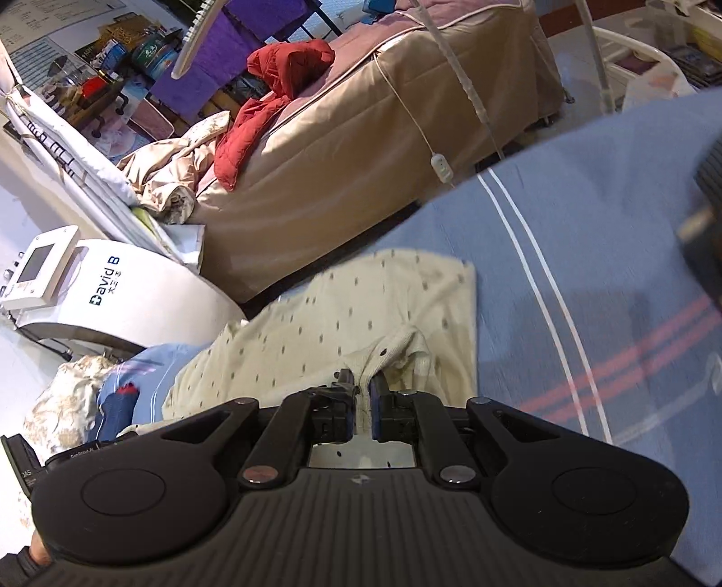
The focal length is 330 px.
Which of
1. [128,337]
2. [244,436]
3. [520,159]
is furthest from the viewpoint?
[128,337]

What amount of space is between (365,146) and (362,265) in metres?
0.652

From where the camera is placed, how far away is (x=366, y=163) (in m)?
0.893

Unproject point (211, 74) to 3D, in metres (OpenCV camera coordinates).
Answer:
(-0.775, -1.146, 1.330)

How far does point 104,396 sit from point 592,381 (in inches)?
35.47

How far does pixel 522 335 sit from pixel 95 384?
921 millimetres

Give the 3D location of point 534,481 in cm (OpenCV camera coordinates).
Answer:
(3.2, 3.4, 5.0)

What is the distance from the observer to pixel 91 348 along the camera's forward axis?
73.7 cm

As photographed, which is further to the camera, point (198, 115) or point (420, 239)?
point (198, 115)

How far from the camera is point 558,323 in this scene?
19.2 centimetres

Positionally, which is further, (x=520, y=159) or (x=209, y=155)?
(x=209, y=155)

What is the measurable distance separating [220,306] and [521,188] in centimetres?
102.6

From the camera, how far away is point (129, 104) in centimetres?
143.3

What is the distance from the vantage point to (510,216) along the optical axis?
0.823 ft

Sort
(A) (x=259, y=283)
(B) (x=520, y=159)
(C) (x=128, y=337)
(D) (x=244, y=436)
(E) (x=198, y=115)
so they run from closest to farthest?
(D) (x=244, y=436) → (B) (x=520, y=159) → (C) (x=128, y=337) → (A) (x=259, y=283) → (E) (x=198, y=115)

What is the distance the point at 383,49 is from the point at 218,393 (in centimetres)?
79.8

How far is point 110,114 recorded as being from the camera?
52.91 inches

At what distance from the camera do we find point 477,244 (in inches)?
10.36

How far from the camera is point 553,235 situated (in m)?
0.216

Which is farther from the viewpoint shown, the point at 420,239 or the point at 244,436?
the point at 420,239

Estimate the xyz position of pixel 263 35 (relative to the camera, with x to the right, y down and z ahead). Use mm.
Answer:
(-482, -1272, 1226)

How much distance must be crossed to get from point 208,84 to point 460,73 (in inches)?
56.22

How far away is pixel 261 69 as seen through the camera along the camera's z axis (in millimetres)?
822
